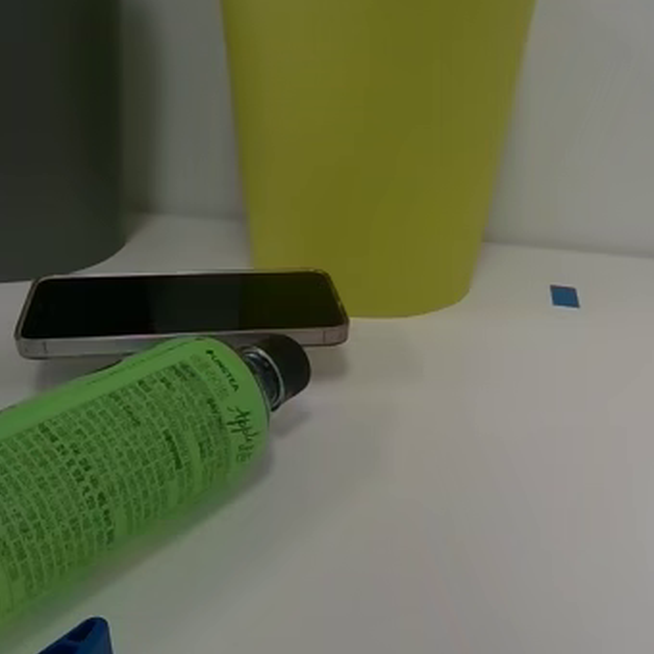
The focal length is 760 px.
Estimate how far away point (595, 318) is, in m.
0.512
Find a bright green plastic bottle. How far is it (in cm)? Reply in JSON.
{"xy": [87, 470], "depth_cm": 24.8}
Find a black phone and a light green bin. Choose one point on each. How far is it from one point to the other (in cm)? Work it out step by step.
Black phone: pixel (181, 308), depth ≈ 39.2 cm
Light green bin: pixel (376, 87), depth ≈ 40.7 cm
Difference across the image ≈ 15.8 cm
Depth difference = 40.7 − 39.2 = 1.5 cm
Distance = √(difference across the image² + depth difference²) = √(15.8² + 1.5²) = 15.9 cm
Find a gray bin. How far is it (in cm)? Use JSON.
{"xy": [20, 66], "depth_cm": 43.6}
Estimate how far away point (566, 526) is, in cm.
32.2
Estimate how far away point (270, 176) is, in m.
0.456
